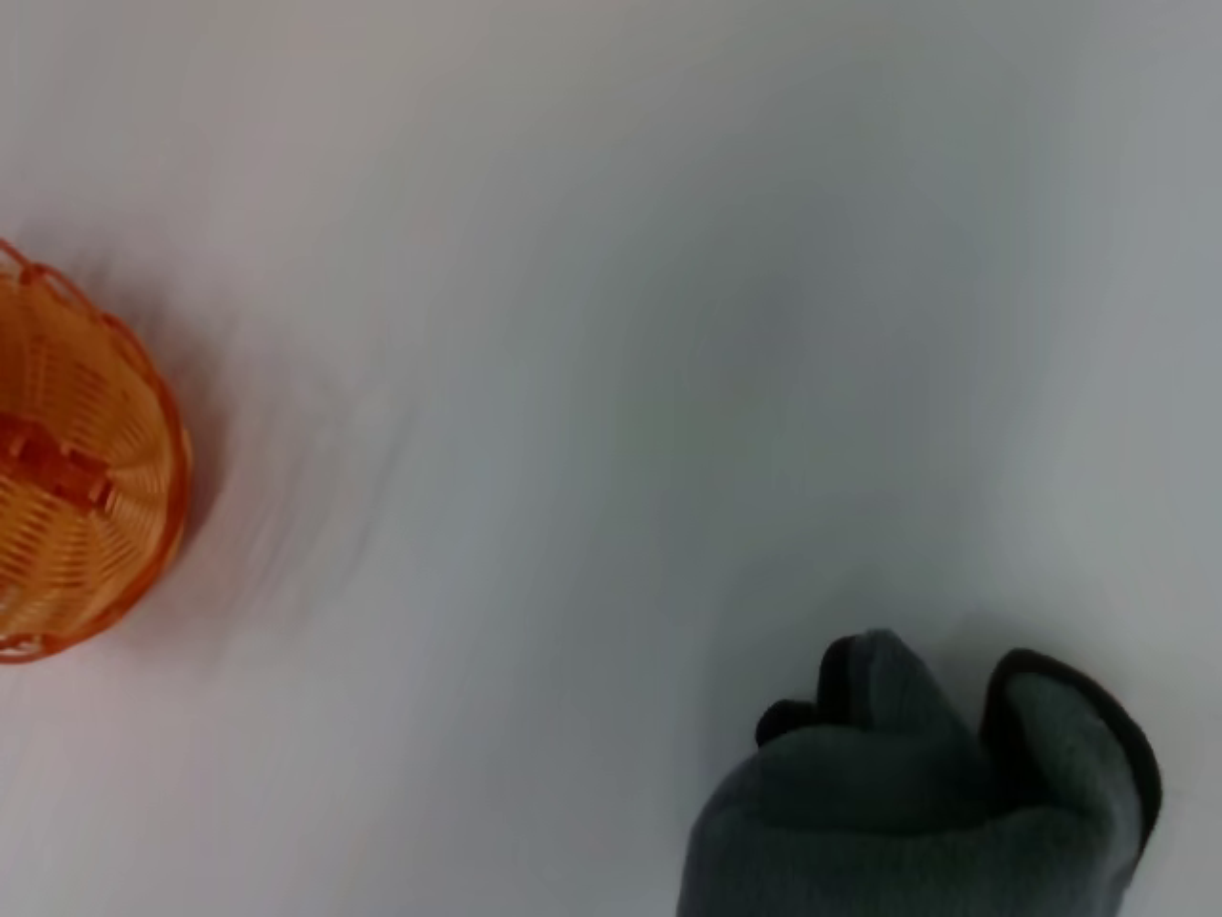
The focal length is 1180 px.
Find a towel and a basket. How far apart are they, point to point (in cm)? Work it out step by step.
Towel: at (938, 803), depth ≈ 25.4 cm
Basket: at (77, 486), depth ≈ 30.6 cm
Gap across the image ≈ 21.5 cm
Depth gap = 30.6 − 25.4 = 5.2 cm
Straight-line distance = √(gap across the image² + depth gap²) = √(21.5² + 5.2²) = 22.1 cm
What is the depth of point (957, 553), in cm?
30.8
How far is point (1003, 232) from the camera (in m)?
0.308
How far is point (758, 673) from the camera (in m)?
0.313
